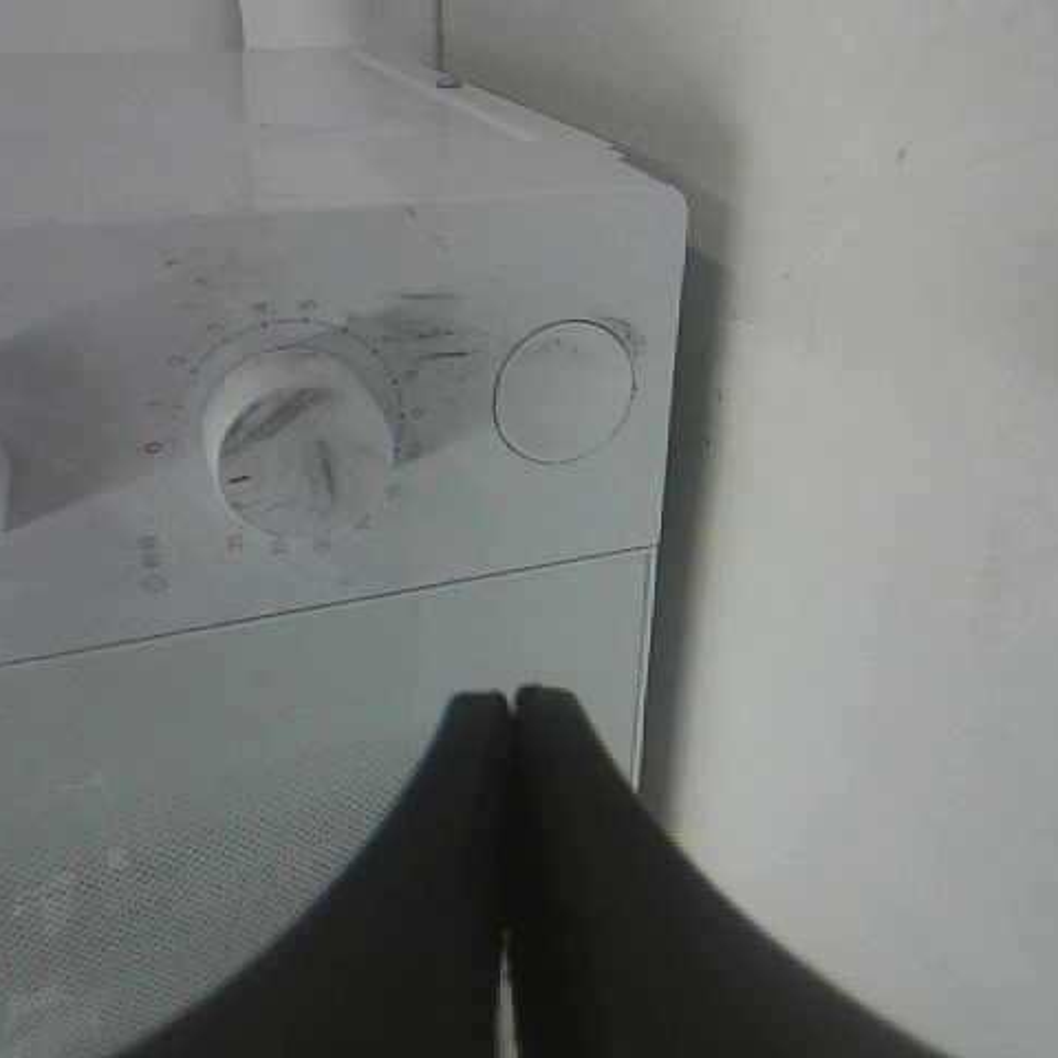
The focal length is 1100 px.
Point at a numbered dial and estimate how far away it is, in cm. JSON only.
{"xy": [298, 439], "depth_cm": 21.9}
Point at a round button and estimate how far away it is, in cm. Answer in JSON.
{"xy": [563, 397], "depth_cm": 25.6}
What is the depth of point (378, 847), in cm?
8.5
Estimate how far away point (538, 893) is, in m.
0.087
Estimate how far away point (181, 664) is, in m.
0.252
